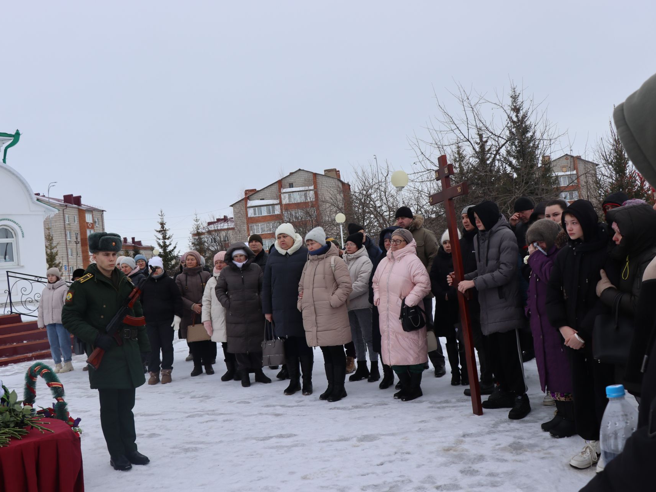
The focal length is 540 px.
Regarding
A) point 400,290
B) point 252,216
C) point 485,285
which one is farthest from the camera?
point 252,216

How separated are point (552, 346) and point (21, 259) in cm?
1769

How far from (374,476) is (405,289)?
8.44 feet

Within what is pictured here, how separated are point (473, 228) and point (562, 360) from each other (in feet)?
6.48

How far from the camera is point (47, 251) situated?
4439 centimetres

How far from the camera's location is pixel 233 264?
813 cm

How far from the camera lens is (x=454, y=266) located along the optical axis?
5.37 metres

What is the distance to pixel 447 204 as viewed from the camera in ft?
17.5

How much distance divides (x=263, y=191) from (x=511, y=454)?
5738 centimetres

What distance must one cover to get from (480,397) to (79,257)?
66.8 metres

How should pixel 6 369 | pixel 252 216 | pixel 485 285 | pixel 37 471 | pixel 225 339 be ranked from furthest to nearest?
pixel 252 216
pixel 6 369
pixel 225 339
pixel 485 285
pixel 37 471

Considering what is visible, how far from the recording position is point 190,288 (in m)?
9.44

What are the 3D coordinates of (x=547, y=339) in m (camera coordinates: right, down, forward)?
(1.90, 0.82, 4.69)

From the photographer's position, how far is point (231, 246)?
8.21 meters

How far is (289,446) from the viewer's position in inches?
197

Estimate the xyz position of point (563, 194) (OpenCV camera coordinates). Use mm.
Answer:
(10352, -2252, 23710)

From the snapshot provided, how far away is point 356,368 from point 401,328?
7.44ft

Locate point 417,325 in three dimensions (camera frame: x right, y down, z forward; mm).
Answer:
(1008, 898, 6057)

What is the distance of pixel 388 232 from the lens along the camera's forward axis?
7378 millimetres

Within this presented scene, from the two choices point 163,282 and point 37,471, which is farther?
point 163,282

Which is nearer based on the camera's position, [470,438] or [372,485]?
[372,485]

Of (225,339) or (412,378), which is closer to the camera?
(412,378)

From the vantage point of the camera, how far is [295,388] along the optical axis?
23.8ft
